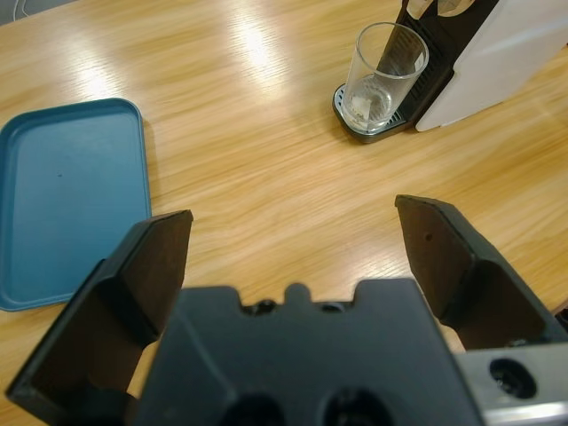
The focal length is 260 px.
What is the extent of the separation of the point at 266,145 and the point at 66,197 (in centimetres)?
23.8

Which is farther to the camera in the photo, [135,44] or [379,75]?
[135,44]

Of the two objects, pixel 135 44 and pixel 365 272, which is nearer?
pixel 365 272

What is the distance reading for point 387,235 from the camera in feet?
1.03

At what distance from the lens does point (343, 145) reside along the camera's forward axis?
34.6 cm

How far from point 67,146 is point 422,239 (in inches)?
15.57

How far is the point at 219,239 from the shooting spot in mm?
297

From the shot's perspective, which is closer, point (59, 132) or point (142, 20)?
point (59, 132)

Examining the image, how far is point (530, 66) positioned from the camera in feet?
1.01

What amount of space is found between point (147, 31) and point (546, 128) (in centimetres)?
60.4

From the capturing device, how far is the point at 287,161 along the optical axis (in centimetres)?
33.3

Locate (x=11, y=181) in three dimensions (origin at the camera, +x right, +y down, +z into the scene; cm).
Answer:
(-32.3, -5.6, 29.6)

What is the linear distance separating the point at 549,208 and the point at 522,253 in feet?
0.28

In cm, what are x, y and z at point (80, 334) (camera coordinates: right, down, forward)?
(-5.2, 2.6, 6.5)

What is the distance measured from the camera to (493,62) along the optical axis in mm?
263

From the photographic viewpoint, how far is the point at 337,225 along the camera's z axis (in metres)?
0.31

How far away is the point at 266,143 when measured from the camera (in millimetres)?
338
